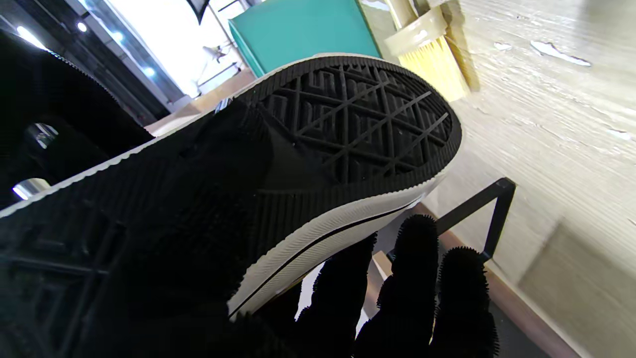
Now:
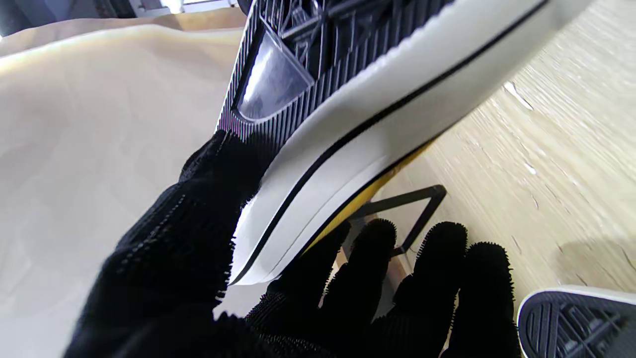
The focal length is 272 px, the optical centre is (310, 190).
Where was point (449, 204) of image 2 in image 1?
[523, 195]
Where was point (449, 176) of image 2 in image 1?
[511, 166]
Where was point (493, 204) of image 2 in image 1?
[584, 186]
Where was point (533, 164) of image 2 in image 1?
[622, 127]
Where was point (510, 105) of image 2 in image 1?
[556, 68]
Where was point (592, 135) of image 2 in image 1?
out of view
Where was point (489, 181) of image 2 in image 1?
[566, 161]
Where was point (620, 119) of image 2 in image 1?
out of view
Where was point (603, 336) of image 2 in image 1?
out of view
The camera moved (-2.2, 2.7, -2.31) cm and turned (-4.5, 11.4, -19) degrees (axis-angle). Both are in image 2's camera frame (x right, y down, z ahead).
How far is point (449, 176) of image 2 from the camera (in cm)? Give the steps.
In image 1: (511, 166)
Lens distortion: small
With the camera's turn undone = (511, 166) rotated by (4.5, -11.4, 19) degrees = (439, 200)
Disparity in y = 200 - 176 = 24 px
Pixels from centre = 200 - 190 = 10 px
Depth = (focal length × move down - pixels from centre × move ahead) / disparity = (272 × 2.7 - 10 × (-2.31)) / 24 = (734.4 - (-23.1)) / 24 = 757.5 / 24 = 31.6 cm
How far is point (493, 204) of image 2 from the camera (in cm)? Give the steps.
In image 1: (584, 186)
Lens distortion: small
With the camera's turn undone = (584, 186) rotated by (4.5, -11.4, 19) degrees = (484, 235)
Disparity in y = 235 - 204 = 31 px
Pixels from centre = 235 - 190 = 45 px
Depth = (focal length × move down - pixels from centre × move ahead) / disparity = (272 × 2.7 - 45 × (-2.31)) / 31 = (734.4 - (-103.95)) / 31 = 838.35 / 31 = 27.0 cm
